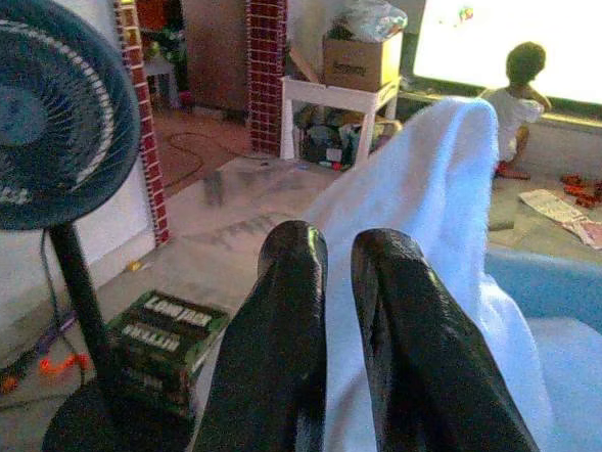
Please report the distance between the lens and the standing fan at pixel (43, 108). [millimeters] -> The camera is 507 millimeters from the standing fan at pixel (43, 108).
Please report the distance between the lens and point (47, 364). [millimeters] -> The camera is 1024 millimeters from point (47, 364).
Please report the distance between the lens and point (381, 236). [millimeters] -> The camera is 89 millimeters from point (381, 236).
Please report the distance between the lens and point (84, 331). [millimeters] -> The camera is 764 millimeters from point (84, 331).
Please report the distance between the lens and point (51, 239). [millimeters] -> The camera is 661 millimeters from point (51, 239).
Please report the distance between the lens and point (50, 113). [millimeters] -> The camera is 513 millimeters from point (50, 113).
